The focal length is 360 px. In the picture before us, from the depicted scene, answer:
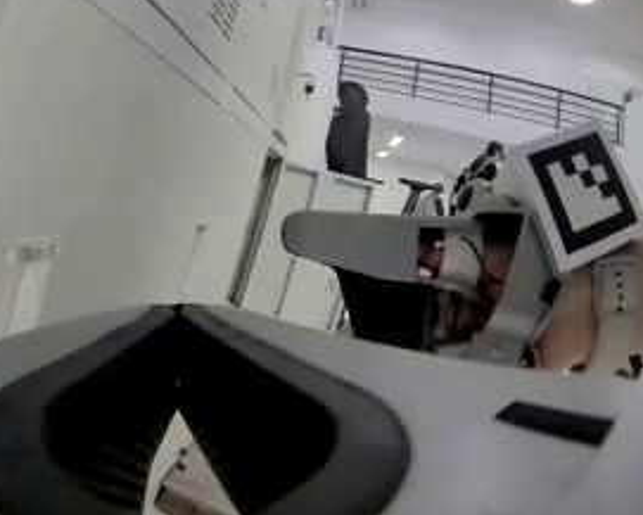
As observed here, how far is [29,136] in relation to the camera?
13.2 centimetres

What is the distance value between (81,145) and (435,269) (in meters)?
0.210

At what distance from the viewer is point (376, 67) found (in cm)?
636.2

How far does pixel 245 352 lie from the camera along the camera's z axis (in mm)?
86

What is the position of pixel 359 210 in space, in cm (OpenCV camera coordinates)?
(10.2, -12.2, 100.4)

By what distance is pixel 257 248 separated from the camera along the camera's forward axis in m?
0.980

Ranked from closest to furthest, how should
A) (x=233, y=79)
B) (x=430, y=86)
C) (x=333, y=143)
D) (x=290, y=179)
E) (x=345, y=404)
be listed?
1. (x=345, y=404)
2. (x=233, y=79)
3. (x=290, y=179)
4. (x=333, y=143)
5. (x=430, y=86)

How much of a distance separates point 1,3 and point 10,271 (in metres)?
0.147

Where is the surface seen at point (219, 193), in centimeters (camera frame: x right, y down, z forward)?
(-13.4, -8.3, 47.5)

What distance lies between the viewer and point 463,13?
595.3 cm

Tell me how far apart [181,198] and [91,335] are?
0.300 meters

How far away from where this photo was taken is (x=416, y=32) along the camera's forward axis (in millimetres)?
6122

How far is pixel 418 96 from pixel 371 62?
1.072 meters

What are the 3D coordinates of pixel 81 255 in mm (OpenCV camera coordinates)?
(-162, 8, 219)

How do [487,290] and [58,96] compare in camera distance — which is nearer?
[58,96]

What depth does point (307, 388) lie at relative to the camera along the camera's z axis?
75 millimetres

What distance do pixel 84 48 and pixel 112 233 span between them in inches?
5.87

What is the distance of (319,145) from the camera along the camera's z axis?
114.2cm

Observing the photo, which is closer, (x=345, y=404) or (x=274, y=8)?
(x=345, y=404)

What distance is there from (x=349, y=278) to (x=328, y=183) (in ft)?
2.503

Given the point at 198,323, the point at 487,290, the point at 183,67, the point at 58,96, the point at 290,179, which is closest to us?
the point at 198,323

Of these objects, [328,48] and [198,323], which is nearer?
[198,323]

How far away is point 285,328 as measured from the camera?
10.4cm
